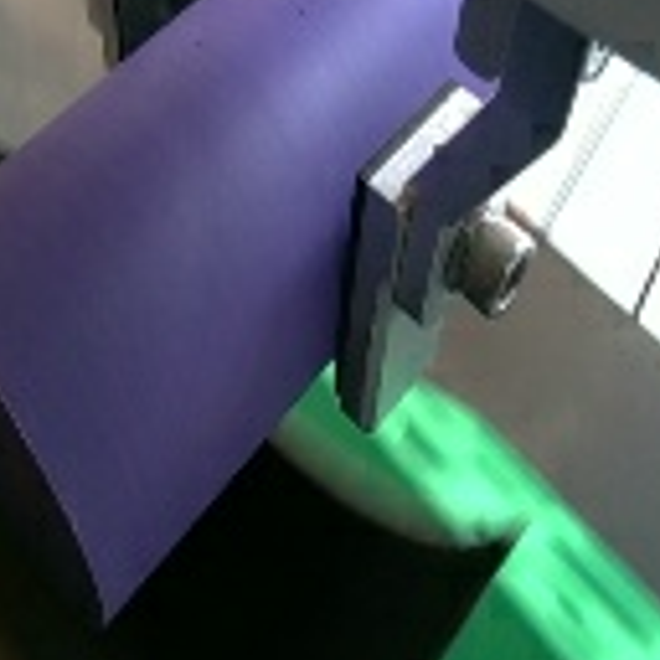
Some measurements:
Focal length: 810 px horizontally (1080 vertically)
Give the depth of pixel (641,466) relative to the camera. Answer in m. 0.544
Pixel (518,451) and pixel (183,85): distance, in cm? 48.0
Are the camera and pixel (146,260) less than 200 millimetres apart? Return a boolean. True
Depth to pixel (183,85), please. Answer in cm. 11.6
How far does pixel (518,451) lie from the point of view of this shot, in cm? 56.3
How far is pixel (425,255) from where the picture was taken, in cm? 11.4
